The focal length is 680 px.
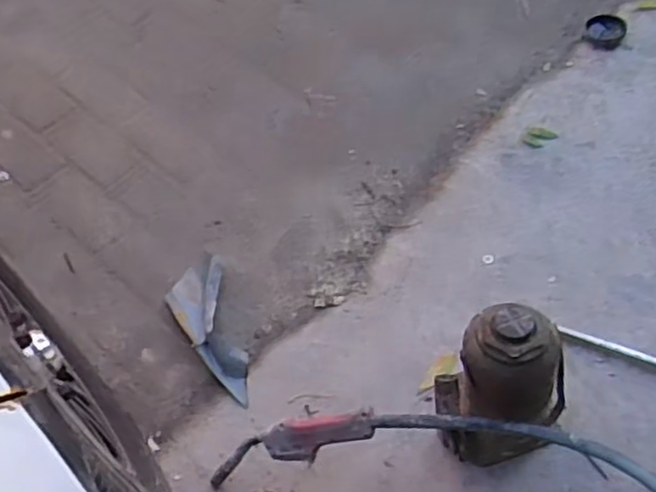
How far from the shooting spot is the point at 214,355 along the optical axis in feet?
3.370

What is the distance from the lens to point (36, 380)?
0.555 meters

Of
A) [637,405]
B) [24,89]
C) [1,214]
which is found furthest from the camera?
[24,89]

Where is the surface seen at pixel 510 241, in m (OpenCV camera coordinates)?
(0.300, -0.007, 1.127)

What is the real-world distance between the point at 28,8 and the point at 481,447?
127.4 cm

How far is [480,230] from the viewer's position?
1.149 meters

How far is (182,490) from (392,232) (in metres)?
0.533

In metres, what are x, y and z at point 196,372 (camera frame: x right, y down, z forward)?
(-0.201, 0.194, 1.023)

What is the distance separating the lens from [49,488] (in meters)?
0.388

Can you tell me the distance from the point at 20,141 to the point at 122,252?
33.3 cm

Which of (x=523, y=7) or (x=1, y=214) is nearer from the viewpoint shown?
(x=1, y=214)

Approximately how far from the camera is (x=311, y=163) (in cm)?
124.3

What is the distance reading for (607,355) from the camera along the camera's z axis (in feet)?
3.093

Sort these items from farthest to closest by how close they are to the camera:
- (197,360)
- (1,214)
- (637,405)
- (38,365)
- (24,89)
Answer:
(24,89), (1,214), (197,360), (637,405), (38,365)

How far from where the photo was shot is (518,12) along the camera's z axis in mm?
1444

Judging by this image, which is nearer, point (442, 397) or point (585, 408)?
point (442, 397)

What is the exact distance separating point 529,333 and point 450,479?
0.239 meters

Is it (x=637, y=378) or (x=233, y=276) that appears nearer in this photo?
(x=637, y=378)

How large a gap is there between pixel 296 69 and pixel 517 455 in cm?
83.7

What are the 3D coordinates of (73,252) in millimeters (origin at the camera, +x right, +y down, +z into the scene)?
(-436, 11, 1143)

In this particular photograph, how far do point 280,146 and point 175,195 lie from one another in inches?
8.56

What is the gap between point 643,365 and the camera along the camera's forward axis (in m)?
0.937

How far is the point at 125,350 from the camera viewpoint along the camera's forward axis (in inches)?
41.14
